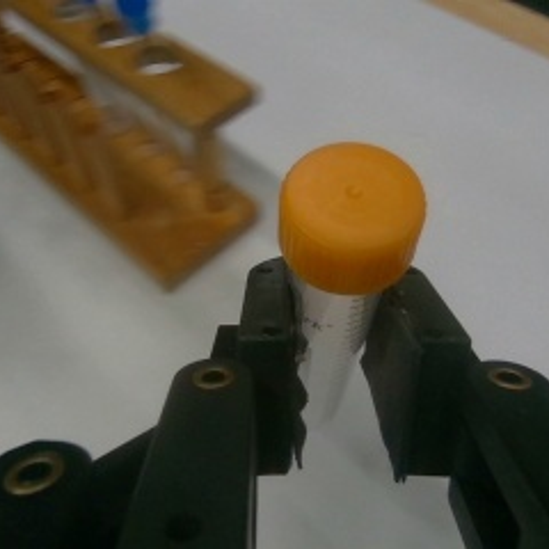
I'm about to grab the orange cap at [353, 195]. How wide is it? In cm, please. 1.6 cm or so.
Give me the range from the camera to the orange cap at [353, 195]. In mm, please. I'd say 56 mm.
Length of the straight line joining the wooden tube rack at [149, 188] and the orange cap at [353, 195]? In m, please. approx 0.228 m
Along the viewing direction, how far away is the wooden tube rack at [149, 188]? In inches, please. Close to 10.5 in.
